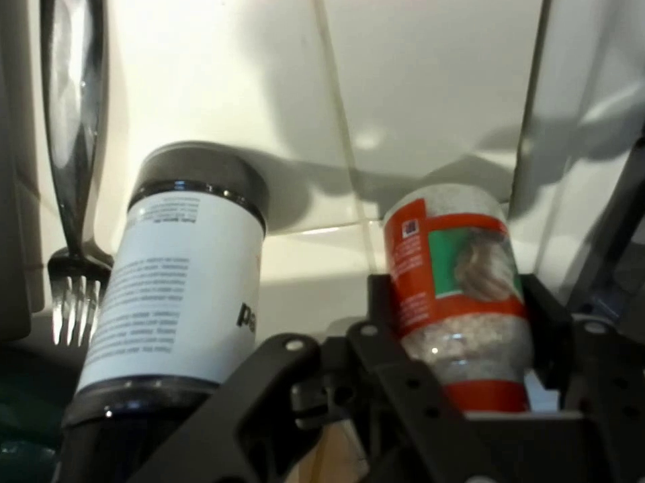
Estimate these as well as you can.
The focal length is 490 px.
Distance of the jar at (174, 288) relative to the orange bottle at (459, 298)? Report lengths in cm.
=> Just about 7.7 cm.
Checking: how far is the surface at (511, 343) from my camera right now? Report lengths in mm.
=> 131 mm from the camera.
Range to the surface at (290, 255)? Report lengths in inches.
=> 8.6 in, roughly.
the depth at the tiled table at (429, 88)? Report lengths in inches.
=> That's 5.9 in.
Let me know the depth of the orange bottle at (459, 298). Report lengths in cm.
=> 13.7 cm, roughly.
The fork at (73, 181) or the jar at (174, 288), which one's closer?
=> The jar.
